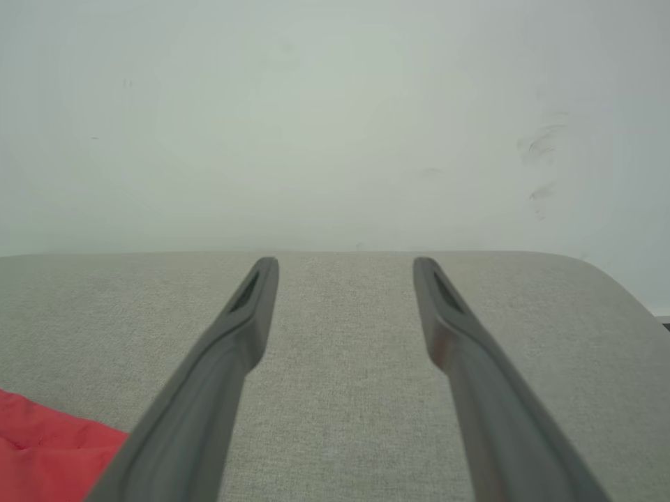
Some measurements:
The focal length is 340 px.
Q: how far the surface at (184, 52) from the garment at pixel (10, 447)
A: 590 mm
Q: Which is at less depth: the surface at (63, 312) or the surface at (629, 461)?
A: the surface at (629, 461)
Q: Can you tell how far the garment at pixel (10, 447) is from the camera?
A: 238 mm
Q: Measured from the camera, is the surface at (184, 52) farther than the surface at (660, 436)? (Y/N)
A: Y
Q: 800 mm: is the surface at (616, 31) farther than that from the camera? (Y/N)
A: N
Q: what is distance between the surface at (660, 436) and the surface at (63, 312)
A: 600 mm
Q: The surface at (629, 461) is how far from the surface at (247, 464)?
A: 269 mm
